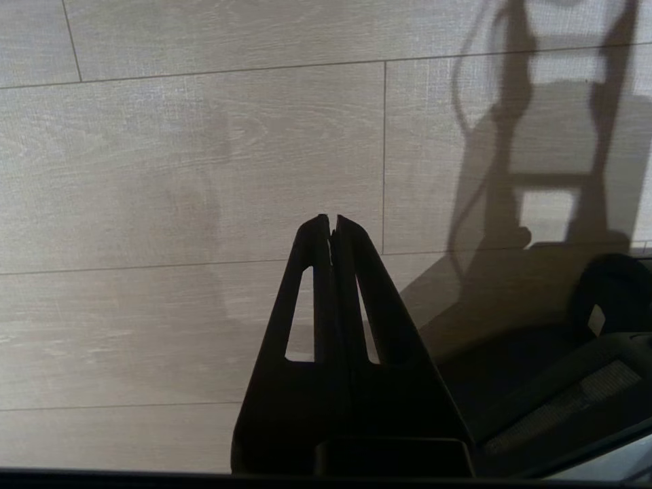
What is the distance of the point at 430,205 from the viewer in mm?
473

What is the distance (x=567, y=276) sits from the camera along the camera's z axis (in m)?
0.514

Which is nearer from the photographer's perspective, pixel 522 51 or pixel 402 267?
pixel 522 51

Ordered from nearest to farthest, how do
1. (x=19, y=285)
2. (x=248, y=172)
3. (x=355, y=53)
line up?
(x=355, y=53) → (x=248, y=172) → (x=19, y=285)

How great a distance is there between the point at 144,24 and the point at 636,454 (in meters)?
0.494

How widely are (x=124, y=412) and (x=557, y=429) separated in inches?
19.67

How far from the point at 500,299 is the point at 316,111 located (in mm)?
297

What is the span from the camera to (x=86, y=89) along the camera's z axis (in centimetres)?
40.8

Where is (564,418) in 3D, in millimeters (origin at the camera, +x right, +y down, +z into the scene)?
(163, 119, 314)

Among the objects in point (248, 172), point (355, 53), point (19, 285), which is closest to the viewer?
point (355, 53)

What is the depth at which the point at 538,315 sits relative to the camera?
1.742 feet

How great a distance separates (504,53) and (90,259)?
0.471m

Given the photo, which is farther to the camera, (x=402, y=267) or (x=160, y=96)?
(x=402, y=267)

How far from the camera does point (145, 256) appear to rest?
1.565 ft

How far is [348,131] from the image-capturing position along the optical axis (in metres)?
0.438

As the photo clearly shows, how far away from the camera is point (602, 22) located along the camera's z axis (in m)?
0.413

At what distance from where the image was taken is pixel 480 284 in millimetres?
512

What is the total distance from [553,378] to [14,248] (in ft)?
1.773

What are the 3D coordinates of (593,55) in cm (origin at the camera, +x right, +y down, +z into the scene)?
(24.4, -17.3, 42.4)

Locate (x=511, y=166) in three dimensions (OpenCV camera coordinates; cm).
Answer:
(18.6, -7.9, 46.1)

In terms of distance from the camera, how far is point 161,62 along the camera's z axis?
40.3 centimetres

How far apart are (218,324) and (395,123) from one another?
29.8 cm
